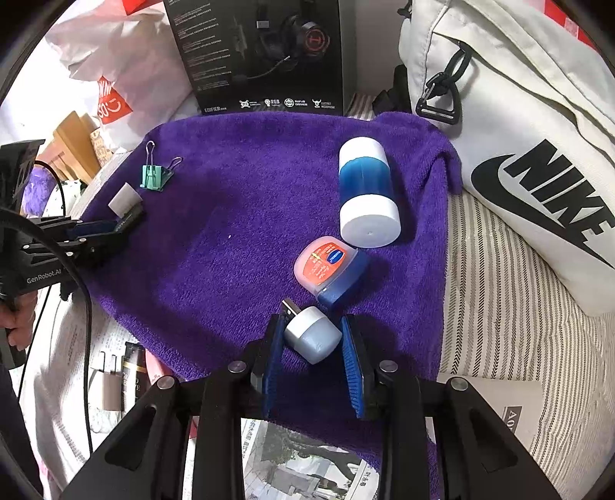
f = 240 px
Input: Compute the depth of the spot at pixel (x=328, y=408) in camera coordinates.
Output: 104 millimetres.
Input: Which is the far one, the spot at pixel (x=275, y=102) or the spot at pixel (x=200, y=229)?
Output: The spot at pixel (x=275, y=102).
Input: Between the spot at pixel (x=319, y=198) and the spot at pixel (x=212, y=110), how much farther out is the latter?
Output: 95 millimetres.
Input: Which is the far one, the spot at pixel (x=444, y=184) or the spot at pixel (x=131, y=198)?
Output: The spot at pixel (x=131, y=198).
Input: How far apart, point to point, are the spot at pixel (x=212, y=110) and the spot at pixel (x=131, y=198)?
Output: 178 millimetres.
